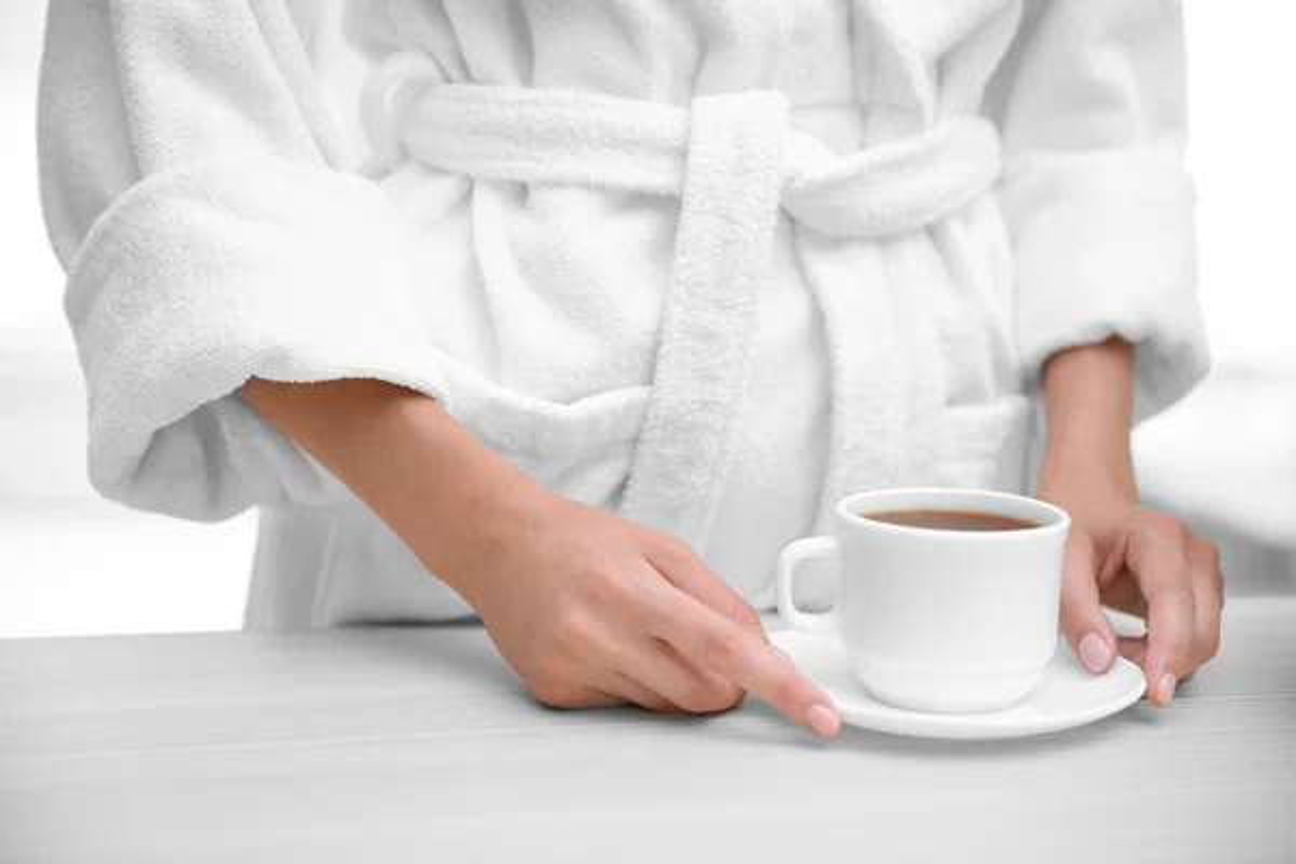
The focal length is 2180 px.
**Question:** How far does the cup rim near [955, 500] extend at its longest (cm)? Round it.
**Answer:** 9

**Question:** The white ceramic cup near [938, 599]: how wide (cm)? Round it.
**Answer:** 10

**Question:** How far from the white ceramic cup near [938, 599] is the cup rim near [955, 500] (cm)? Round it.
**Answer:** 7

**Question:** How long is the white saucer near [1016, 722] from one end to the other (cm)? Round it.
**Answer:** 14

